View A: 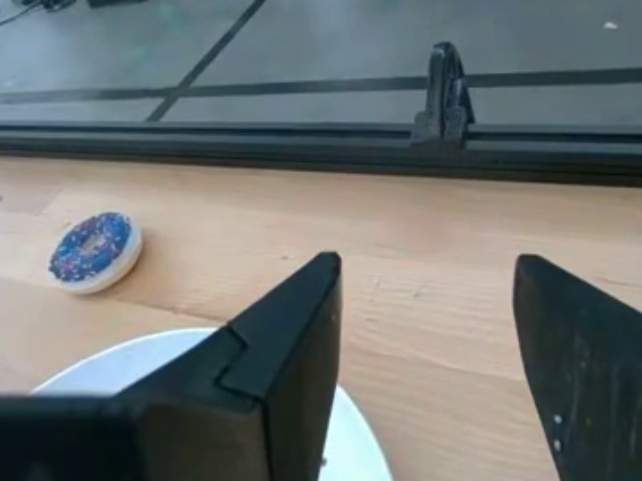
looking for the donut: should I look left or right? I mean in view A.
left
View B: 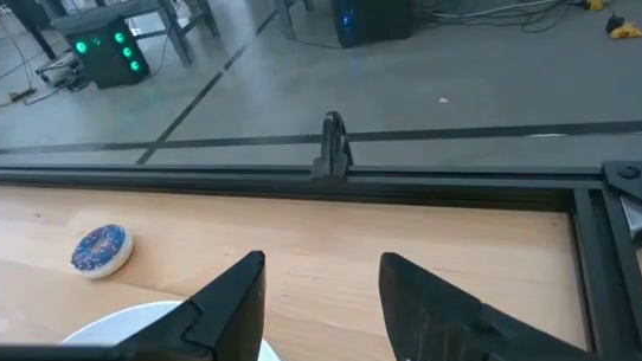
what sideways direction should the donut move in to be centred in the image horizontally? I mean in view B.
right
